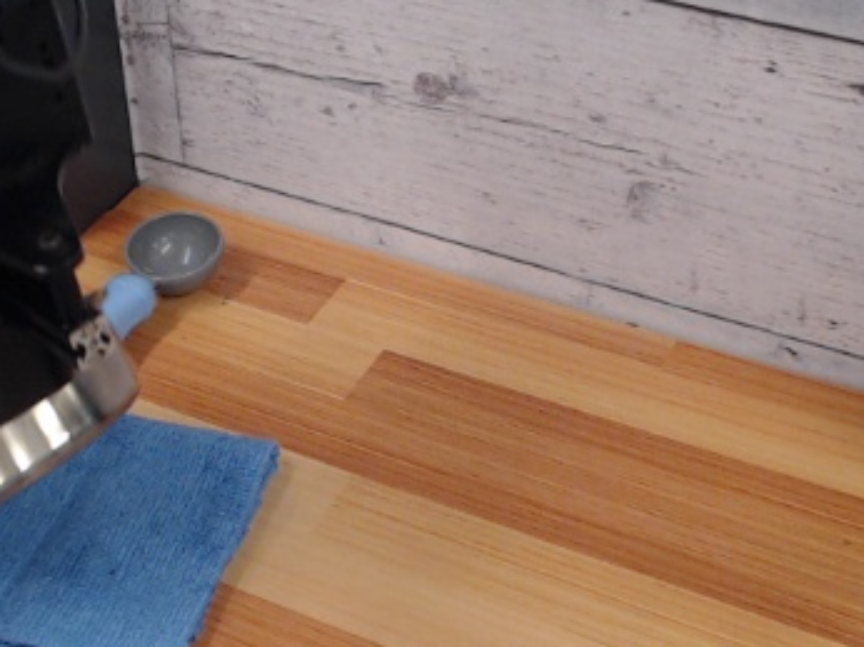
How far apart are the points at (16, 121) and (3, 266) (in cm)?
3.3
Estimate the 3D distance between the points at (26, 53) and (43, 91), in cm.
1.0
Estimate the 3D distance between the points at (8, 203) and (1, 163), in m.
0.013
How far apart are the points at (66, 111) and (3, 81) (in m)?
0.019
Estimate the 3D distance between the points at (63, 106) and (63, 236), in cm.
4.1
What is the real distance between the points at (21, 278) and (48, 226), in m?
0.023
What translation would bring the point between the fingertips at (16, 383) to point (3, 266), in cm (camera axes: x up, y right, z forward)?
2.4, 0.7, -4.4
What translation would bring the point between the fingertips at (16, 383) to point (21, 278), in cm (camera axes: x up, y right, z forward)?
2.0, 1.1, -4.7
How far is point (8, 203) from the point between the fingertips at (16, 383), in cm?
6.8
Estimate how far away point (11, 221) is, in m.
0.332
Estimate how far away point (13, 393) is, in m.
0.381
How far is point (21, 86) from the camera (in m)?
0.338
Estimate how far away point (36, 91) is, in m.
0.341
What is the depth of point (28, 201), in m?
0.337
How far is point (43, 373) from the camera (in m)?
0.385
